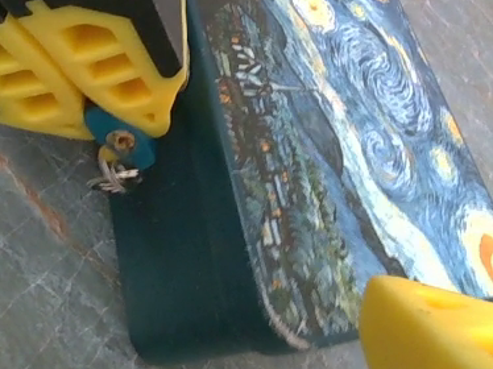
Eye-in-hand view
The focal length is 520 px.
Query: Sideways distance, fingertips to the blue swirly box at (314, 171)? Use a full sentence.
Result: The left-right offset of the blue swirly box at (314, 171) with respect to the end effector is 4.3 cm to the right.
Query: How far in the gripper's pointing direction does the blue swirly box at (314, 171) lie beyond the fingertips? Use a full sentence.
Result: Projected onto the approach axis, the distance from the fingertips to the blue swirly box at (314, 171) comes to 6.3 cm.
